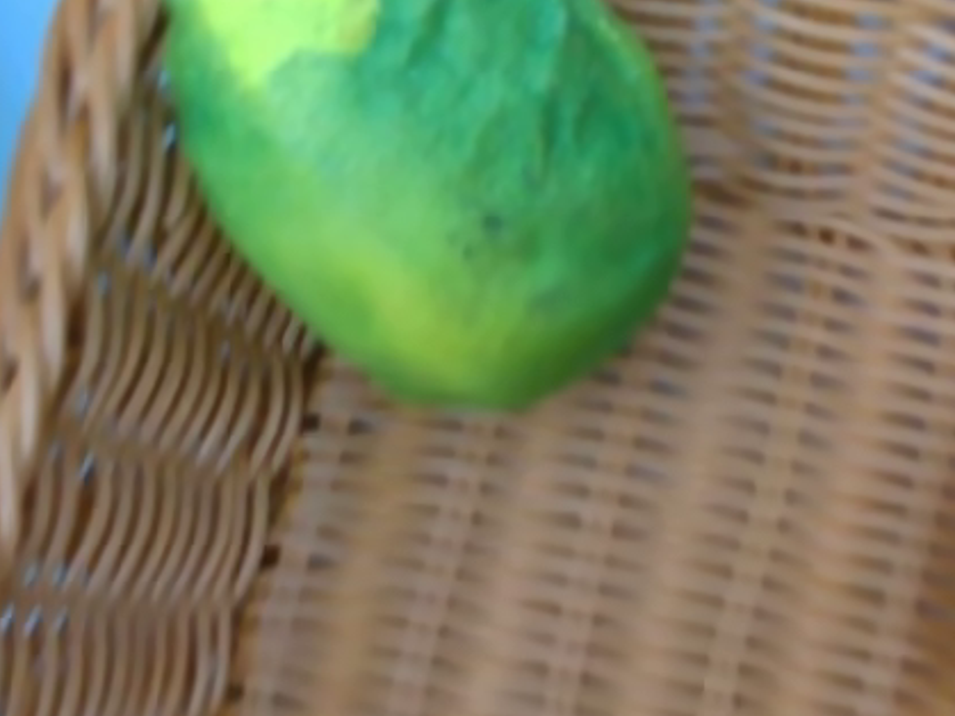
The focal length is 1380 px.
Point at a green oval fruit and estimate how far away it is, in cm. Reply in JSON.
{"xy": [434, 165], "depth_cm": 16.6}
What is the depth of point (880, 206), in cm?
22.7
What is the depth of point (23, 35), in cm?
25.4
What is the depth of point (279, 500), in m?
0.226
